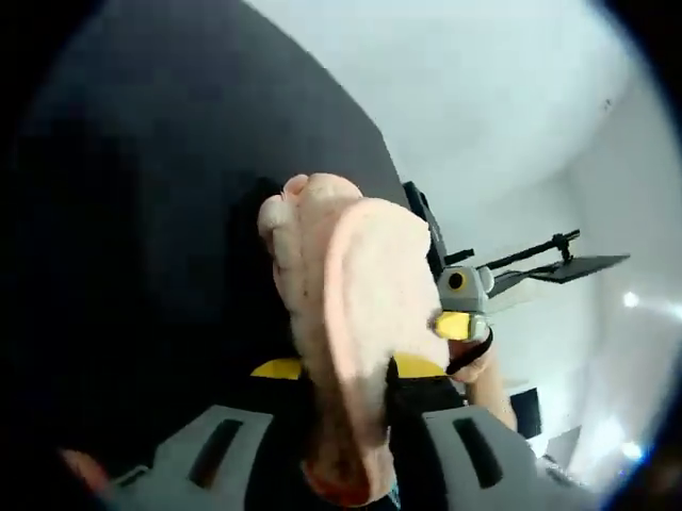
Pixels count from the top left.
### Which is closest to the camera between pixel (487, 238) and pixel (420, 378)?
Pixel (420, 378).

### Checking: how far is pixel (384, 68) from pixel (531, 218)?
204.1 centimeters.

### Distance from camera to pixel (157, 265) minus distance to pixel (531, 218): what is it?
-155.4 centimeters.

